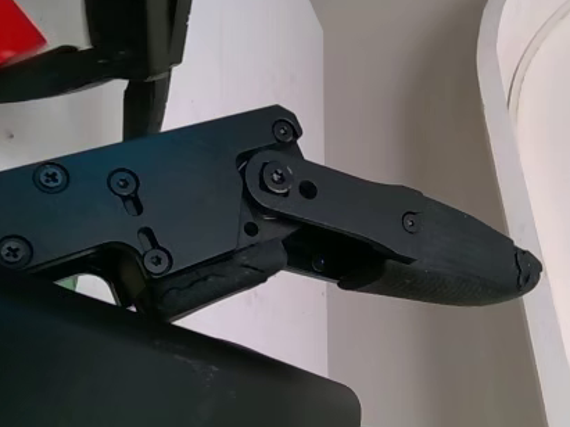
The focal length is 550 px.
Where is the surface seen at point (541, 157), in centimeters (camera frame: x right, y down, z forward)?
(41.5, -9.1, 86.9)

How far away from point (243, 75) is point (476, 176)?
1.425 feet

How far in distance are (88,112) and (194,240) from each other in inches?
12.25

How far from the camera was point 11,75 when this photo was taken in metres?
0.239

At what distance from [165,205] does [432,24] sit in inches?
41.96

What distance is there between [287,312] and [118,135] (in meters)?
0.334

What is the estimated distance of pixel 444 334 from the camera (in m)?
0.749

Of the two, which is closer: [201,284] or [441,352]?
[201,284]

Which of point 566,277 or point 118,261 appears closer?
point 118,261

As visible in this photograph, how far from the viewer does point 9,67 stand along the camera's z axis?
0.781 feet

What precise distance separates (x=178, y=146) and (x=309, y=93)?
0.825 m

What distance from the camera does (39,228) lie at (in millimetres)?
74

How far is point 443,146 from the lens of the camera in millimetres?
914

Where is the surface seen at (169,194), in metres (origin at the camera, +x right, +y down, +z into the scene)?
(-0.017, -0.003, 0.084)

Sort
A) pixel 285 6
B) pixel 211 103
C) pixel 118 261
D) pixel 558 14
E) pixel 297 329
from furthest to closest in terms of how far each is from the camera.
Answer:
1. pixel 558 14
2. pixel 285 6
3. pixel 297 329
4. pixel 211 103
5. pixel 118 261

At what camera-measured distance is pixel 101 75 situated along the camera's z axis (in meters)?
0.241

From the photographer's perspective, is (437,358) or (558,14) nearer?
(437,358)

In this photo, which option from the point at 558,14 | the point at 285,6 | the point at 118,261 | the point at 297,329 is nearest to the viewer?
the point at 118,261

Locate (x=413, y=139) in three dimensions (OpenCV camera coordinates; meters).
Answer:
(0.221, -0.126, 0.935)

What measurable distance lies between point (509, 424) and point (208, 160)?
0.714 metres

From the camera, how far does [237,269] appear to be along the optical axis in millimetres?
88

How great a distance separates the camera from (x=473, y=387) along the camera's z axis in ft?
2.315

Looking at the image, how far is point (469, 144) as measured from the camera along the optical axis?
2.956 feet
